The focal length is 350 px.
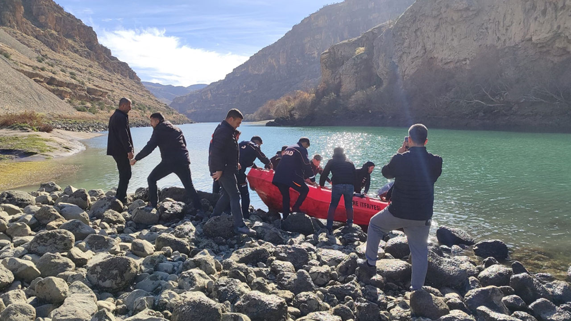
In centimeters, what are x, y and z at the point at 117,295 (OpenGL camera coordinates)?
(-180, -145, -380)

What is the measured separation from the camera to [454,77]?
213 ft

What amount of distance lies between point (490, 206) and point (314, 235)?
6305 mm

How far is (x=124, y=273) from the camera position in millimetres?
3873

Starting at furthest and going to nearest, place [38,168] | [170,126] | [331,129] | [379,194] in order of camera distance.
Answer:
[331,129] > [38,168] > [379,194] > [170,126]

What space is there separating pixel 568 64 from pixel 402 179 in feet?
190

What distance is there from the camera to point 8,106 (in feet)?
136

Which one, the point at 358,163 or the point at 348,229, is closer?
the point at 348,229

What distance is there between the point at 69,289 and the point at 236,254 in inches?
84.6

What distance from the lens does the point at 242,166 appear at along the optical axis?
25.5ft

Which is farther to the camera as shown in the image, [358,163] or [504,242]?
[358,163]

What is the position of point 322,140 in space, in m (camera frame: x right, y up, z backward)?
(4.08, 2.25, -39.19)

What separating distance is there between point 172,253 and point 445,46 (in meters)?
71.7

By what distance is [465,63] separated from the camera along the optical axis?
205 ft

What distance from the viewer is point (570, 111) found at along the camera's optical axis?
41406mm

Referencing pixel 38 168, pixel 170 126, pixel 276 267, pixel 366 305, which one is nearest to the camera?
pixel 366 305

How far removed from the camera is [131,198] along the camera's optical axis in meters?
8.50

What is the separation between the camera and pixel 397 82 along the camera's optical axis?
7506 centimetres

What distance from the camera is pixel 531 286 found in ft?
15.6

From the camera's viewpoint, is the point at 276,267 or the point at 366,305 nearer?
the point at 366,305

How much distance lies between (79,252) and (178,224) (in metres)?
2.41

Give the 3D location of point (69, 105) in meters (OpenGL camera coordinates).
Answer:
(-39.38, 9.98, -64.50)

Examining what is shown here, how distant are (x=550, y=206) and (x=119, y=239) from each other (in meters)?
11.1
